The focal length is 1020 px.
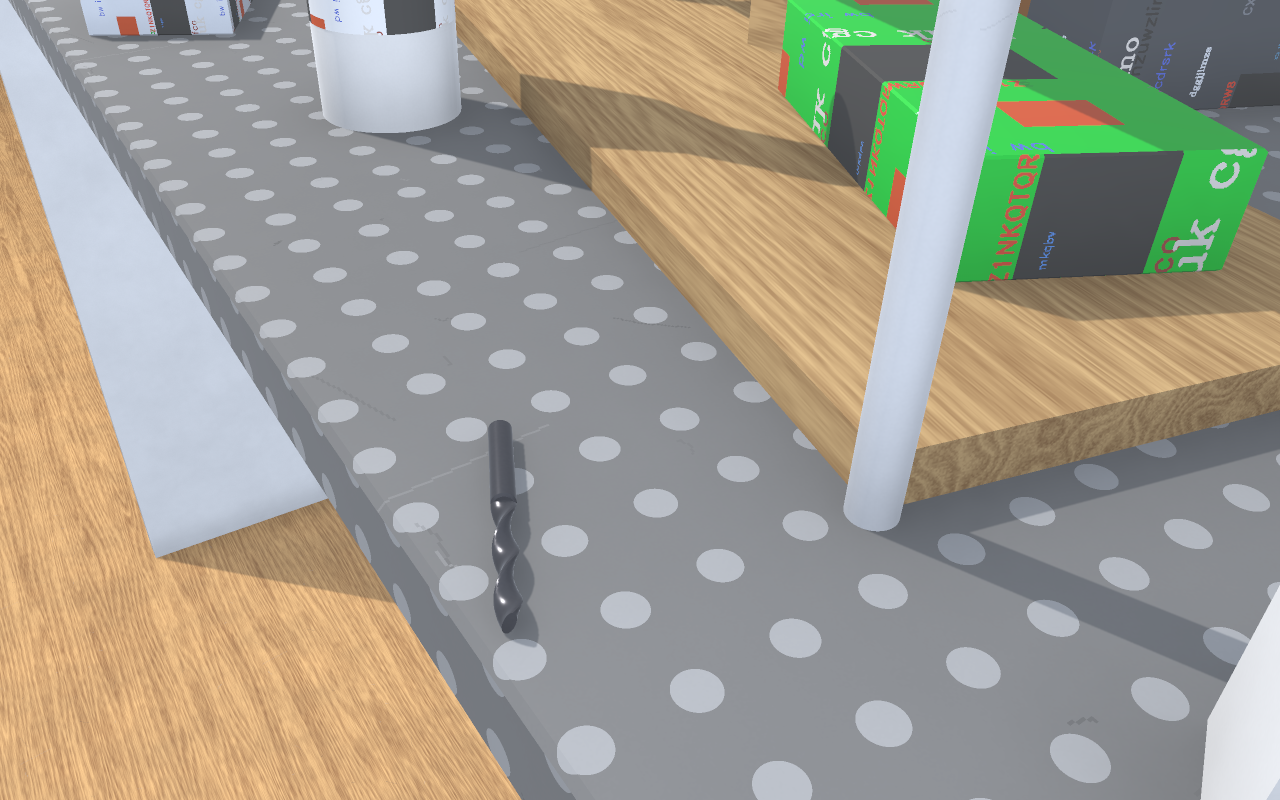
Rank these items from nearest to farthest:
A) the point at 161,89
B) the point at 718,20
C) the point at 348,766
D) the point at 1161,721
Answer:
1. the point at 1161,721
2. the point at 161,89
3. the point at 718,20
4. the point at 348,766

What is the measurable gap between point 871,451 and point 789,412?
47 mm

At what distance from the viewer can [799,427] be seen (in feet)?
0.85

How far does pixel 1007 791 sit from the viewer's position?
0.570 ft

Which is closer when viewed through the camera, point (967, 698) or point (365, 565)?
point (967, 698)

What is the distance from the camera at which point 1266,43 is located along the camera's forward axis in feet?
1.56

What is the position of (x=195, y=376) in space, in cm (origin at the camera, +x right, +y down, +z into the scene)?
(-48.0, -2.5, 109.5)

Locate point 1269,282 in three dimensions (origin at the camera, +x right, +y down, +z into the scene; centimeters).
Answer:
(18.7, -3.5, 30.1)

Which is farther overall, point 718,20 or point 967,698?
point 718,20

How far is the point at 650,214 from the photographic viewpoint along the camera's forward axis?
33.0cm

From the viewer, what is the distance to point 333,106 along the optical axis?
427mm

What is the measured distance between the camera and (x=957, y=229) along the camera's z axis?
7.37 inches

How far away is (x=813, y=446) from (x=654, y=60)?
0.28 m

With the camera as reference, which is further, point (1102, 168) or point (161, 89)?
point (161, 89)

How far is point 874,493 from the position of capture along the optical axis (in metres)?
0.22

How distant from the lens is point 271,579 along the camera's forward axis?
1155 millimetres

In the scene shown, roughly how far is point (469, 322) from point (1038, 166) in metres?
0.17

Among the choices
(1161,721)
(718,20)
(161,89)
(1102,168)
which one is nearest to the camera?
(1161,721)

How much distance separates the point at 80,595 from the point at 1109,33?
3.718 ft

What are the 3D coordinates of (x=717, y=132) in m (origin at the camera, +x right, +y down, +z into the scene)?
(0.030, -0.104, 0.393)

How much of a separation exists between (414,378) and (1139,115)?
0.23 m

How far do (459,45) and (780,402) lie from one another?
1.168 feet

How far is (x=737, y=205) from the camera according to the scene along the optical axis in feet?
1.10
